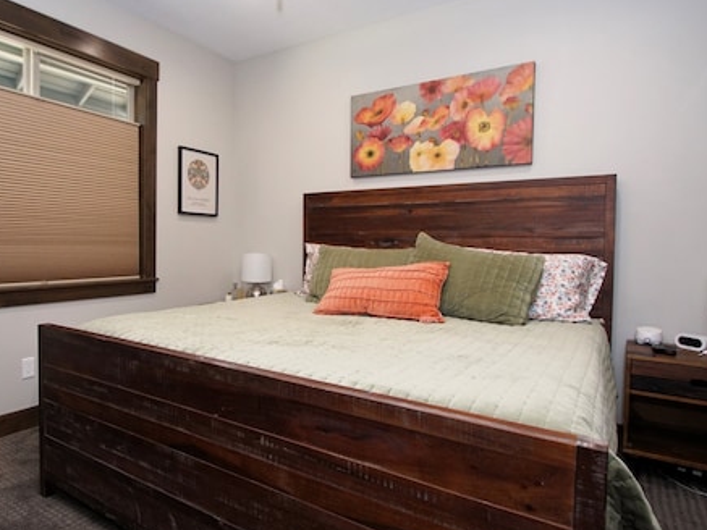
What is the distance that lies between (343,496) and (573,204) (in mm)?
2139

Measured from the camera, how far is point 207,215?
11.4 feet

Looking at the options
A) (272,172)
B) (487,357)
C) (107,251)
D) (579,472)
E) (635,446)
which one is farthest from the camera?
(272,172)

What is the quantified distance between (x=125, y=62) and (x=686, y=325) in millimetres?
3668

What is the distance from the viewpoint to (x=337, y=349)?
1480mm

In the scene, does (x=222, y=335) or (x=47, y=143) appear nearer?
(x=222, y=335)

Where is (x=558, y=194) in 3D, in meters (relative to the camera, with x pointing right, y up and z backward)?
(1.14, 0.41, -2.61)

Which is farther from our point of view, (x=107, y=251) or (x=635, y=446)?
(x=107, y=251)

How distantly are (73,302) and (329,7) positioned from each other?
2.59 metres

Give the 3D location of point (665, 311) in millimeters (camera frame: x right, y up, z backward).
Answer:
(1608, -234, -2499)

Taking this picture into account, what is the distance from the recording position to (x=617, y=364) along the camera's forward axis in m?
2.61

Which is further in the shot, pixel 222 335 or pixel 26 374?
pixel 26 374

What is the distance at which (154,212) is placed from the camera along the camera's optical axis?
3.01 metres

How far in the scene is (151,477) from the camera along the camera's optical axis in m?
1.43

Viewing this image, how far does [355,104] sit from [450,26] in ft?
2.58

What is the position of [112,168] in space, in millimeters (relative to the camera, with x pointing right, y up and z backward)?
(-1662, 662, -2744)

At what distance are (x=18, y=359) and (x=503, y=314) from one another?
267 centimetres

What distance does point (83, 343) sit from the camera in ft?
5.17

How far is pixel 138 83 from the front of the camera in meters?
2.91

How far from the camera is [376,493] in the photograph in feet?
3.47

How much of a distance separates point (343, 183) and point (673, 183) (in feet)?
6.32

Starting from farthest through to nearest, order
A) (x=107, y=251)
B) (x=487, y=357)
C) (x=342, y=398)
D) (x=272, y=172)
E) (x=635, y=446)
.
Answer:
(x=272, y=172)
(x=107, y=251)
(x=635, y=446)
(x=487, y=357)
(x=342, y=398)

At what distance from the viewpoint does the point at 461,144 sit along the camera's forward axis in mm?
2860
